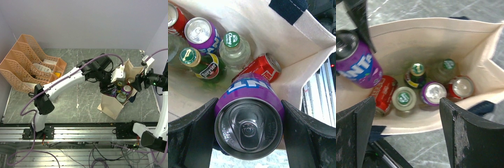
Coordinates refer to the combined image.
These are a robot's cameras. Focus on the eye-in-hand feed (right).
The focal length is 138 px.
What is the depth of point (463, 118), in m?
0.087
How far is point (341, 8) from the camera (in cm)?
49.9
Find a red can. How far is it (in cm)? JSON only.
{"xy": [382, 94], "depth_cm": 37.2}
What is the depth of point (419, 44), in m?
0.328
